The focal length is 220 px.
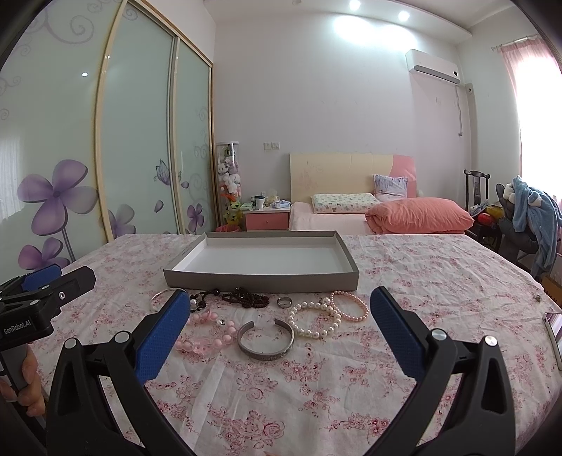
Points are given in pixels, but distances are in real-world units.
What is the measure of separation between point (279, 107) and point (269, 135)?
1.137 ft

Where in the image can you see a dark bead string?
[246, 298]

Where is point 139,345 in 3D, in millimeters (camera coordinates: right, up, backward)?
(-51, -43, -58)

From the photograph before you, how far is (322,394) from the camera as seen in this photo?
0.16 meters

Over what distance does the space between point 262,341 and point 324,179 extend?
221.0cm

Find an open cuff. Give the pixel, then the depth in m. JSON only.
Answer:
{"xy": [265, 339], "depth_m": 0.234}

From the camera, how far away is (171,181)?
5.156 ft

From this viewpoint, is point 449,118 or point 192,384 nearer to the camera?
point 192,384

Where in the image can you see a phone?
[554,333]

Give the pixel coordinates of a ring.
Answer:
[283, 302]

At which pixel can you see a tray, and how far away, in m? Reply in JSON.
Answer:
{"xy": [262, 281], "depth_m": 0.321}

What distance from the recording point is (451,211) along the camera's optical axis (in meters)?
1.09

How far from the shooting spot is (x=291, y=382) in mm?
173

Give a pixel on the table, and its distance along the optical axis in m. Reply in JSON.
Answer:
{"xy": [422, 267], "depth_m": 0.366}

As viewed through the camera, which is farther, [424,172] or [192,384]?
[424,172]

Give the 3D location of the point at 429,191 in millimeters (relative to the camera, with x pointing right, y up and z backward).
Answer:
(1903, 466, -2272)

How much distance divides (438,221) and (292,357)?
1.31m

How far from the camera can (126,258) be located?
0.45 meters

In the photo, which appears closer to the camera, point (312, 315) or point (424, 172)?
point (312, 315)

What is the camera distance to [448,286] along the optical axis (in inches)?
11.29

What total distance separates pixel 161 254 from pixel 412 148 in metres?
2.73

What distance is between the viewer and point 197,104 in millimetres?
1856

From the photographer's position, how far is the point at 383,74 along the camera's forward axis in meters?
1.91
